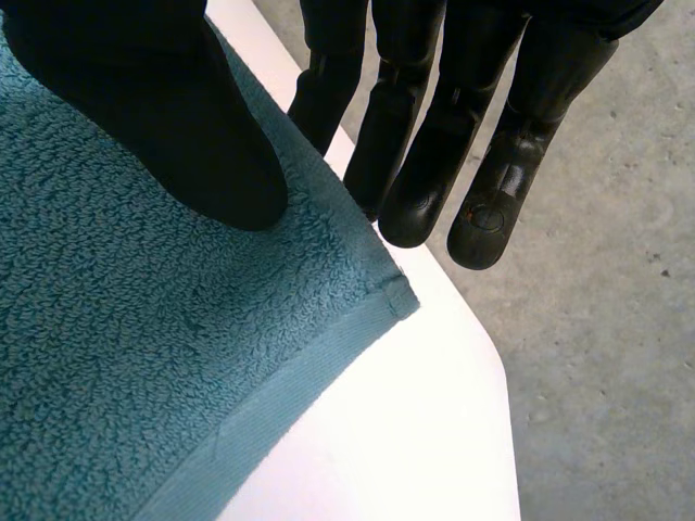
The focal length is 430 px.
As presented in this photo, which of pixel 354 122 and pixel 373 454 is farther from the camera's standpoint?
pixel 354 122

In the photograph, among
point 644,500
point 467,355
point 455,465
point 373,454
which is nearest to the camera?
point 373,454

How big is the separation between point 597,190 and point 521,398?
0.291m

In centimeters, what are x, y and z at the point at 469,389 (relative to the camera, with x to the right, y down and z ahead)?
(12.2, 12.8, 41.3)

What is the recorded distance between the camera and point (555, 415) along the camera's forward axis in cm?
57.4

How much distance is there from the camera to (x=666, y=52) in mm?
418

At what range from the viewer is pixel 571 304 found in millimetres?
521

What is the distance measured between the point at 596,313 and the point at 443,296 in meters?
0.192

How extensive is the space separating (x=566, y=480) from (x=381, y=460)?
0.492m

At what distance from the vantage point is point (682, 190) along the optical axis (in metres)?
0.450

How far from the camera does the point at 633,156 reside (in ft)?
1.488

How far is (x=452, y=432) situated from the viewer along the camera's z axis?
1.111 feet

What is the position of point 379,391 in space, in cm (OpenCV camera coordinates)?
(2.5, 9.4, 29.8)

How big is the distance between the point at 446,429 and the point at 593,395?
0.327 meters

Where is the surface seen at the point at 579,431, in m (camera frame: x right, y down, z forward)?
(0.318, 0.235, 0.572)

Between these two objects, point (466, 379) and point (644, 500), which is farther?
point (644, 500)

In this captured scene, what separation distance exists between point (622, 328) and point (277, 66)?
0.508 meters

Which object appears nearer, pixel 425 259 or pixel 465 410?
pixel 465 410

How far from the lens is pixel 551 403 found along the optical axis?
1.870 ft

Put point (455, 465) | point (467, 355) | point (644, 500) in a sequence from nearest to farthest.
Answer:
1. point (455, 465)
2. point (467, 355)
3. point (644, 500)

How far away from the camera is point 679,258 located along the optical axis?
0.472m

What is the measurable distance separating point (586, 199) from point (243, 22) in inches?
16.87

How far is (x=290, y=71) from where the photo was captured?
492mm
